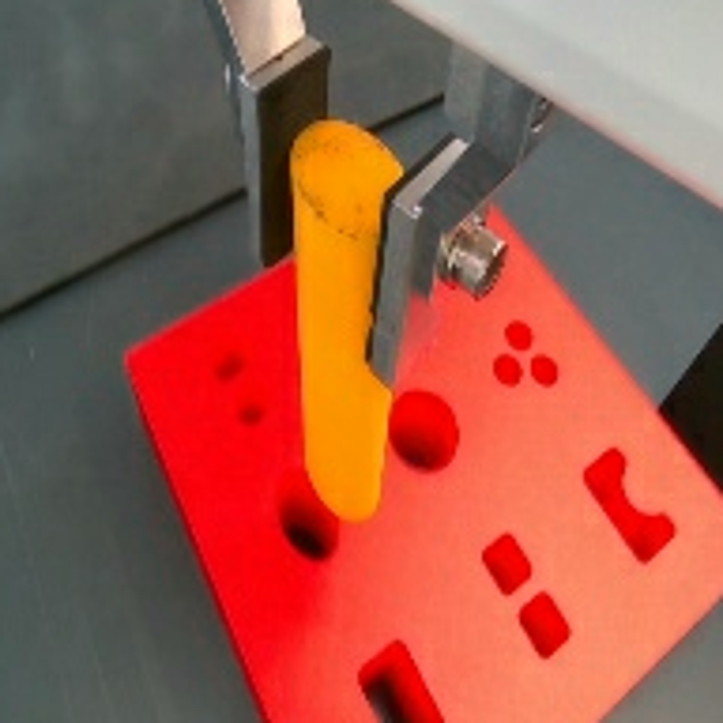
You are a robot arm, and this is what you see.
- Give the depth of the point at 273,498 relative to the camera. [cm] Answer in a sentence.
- I'd estimate 27.6 cm.
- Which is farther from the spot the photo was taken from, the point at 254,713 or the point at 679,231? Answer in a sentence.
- The point at 679,231 is deeper.
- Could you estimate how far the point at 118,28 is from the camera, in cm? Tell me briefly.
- Close to 36.9 cm.
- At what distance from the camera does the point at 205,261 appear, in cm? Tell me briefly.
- Roughly 40.1 cm from the viewpoint.
